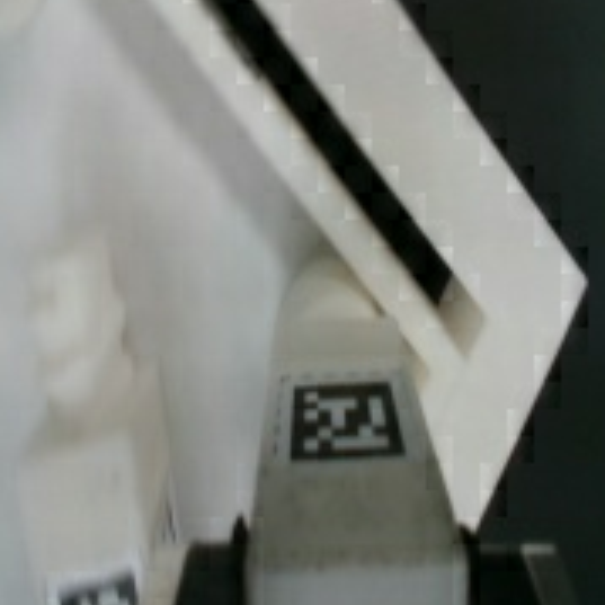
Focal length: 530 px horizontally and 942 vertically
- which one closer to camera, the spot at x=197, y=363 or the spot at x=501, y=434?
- the spot at x=501, y=434
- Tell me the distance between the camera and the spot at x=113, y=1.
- approx. 153 mm
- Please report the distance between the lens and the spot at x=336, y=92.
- approx. 133 mm
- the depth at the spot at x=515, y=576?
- approx. 74 mm
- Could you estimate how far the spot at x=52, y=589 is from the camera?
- approx. 147 mm
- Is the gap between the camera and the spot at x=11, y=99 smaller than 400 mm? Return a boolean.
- true
